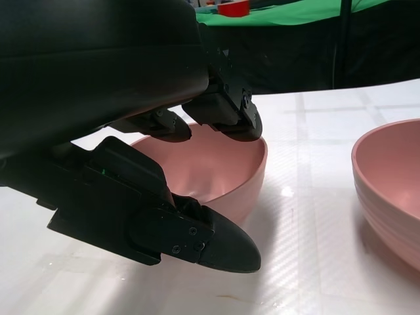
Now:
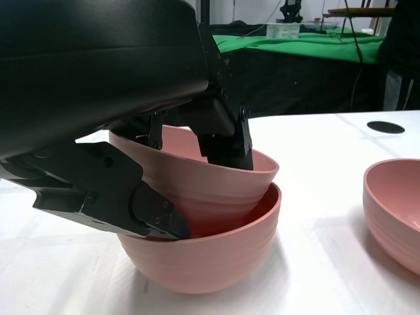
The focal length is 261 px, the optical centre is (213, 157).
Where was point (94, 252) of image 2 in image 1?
[284, 205]
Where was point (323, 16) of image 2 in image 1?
out of view
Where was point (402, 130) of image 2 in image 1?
out of view
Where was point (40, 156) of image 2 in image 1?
on the gripper
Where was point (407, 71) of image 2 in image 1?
out of view
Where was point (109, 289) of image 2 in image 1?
[317, 243]
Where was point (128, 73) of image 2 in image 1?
on the gripper
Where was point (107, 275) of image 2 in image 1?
[309, 229]
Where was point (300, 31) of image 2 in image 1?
out of view
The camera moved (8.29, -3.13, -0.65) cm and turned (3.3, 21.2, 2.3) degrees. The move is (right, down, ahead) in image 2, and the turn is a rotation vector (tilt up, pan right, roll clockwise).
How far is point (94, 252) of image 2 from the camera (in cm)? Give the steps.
Same point in image 1: (284, 205)
Lens distortion: small
Corrected for the turn = (284, 205) rotated by (-3.3, -21.2, -2.3) degrees = (188, 218)
Disparity in x = 188 − 94 = 94 px
Pixels from centre = 188 − 213 = -25 px
Depth = (focal length × move right − pixels from centre × move ahead) / disparity = (261 × 8.29 − (-25) × (-0.65)) / 94 = (2163.69 − 16.25) / 94 = 2147.44 / 94 = 22.8 cm
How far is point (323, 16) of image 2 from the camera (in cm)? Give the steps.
Same point in image 1: out of view, so can't triangulate
Estimated depth ≈ 115.5 cm
